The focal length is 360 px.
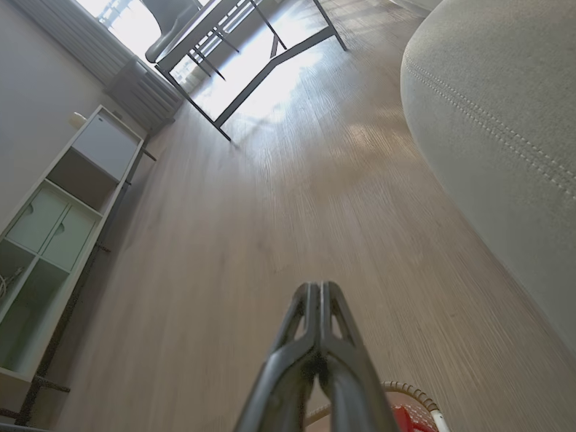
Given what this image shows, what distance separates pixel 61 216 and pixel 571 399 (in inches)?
78.93

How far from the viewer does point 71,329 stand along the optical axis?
182.1 centimetres

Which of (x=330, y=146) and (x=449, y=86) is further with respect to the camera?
(x=330, y=146)

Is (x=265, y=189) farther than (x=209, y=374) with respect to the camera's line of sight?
Yes

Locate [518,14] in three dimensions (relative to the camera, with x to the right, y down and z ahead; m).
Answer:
(0.189, -0.166, 0.285)

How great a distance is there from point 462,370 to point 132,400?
3.137 ft

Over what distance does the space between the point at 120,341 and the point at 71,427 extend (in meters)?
0.305

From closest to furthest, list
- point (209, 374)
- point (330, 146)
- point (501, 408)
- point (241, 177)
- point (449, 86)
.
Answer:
point (449, 86), point (501, 408), point (209, 374), point (330, 146), point (241, 177)

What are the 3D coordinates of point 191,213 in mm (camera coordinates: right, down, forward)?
(-422, -12, 1625)

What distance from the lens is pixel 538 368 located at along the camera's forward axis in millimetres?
421

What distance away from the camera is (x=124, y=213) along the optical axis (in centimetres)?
248.7

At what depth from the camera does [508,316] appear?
48.1 cm

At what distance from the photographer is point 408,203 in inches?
29.64

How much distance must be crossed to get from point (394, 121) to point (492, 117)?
2.390 ft

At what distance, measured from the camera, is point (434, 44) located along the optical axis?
37.5 centimetres

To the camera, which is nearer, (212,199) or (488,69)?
(488,69)

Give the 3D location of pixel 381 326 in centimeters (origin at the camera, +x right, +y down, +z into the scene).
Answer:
(16.5, 19.6, 61.9)

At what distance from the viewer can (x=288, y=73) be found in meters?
1.856

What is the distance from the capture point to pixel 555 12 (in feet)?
0.827

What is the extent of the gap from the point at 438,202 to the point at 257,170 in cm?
83.6

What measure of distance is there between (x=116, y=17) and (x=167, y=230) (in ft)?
7.856

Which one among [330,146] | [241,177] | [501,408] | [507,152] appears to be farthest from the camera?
[241,177]

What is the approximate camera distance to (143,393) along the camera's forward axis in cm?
103.3
